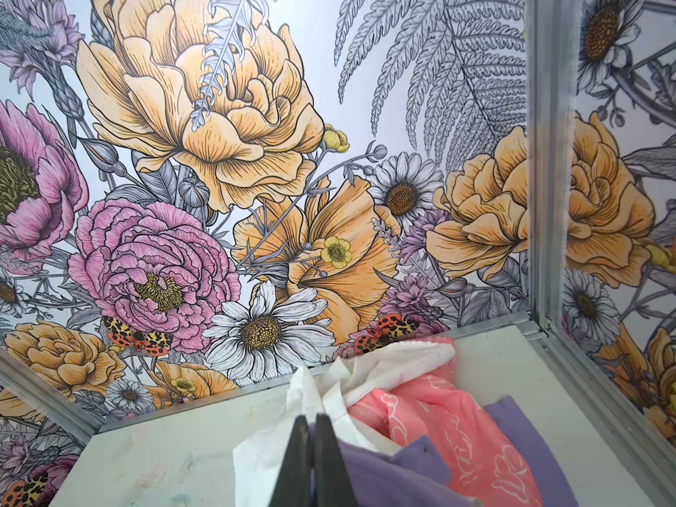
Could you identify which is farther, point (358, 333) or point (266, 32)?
point (358, 333)

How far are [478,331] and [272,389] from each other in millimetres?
467

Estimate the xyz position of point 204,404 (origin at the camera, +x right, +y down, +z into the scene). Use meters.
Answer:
(-0.350, 0.368, 0.691)

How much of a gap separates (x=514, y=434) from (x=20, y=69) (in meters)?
0.847

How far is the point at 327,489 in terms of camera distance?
0.061 metres

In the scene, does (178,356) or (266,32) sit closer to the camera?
(266,32)

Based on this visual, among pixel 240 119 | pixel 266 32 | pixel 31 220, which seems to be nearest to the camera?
pixel 266 32

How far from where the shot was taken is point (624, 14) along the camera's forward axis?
322mm

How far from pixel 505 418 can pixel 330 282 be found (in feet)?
1.114

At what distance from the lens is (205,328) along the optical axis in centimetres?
60.9

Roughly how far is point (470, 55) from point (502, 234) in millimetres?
277

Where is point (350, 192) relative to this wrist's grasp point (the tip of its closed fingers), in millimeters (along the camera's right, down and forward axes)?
(28, -149, 395)

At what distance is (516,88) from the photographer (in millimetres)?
433

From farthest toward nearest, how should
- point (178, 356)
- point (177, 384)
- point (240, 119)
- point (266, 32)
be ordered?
point (177, 384) → point (178, 356) → point (240, 119) → point (266, 32)

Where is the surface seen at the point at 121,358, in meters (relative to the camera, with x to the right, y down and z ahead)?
(-0.538, 0.243, 0.643)

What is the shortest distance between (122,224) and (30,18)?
0.915 ft

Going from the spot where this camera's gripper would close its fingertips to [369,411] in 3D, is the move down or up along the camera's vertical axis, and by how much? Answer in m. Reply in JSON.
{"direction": "down", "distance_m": 0.154}

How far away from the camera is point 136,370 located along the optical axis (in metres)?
0.664

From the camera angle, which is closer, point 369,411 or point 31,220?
point 369,411

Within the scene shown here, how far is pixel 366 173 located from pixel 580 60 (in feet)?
0.911

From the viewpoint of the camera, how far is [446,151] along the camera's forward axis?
46.6cm

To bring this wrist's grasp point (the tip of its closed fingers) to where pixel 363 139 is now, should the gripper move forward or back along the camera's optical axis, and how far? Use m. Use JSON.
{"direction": "forward", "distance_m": 0.358}

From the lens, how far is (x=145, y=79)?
39.6cm

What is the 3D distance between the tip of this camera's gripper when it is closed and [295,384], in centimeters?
41.3

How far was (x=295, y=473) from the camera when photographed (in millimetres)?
65

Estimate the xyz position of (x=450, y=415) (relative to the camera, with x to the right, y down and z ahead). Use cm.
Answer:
(15.7, 21.6, 40.9)

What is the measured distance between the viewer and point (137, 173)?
452mm
